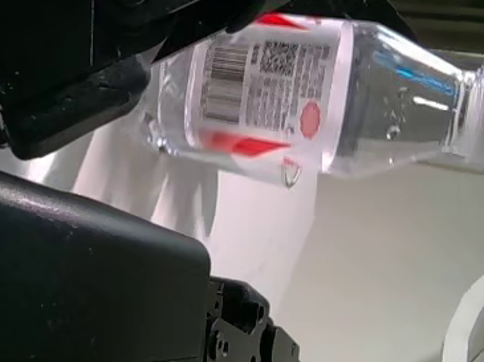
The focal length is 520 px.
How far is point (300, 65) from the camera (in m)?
0.158
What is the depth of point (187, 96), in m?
0.177
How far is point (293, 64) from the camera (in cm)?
15.9
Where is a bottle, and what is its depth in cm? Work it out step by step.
Position in the image: (336, 98)
Endpoints: (344, 176), (359, 22)
Size in pixels = √((359 - 344)² + (176 - 22)²) = 155 px
Actual size ≈ 4.9 cm
Depth = focal length · actual size / size in pixels = 520 · 4.9 / 155 = 16.4 cm
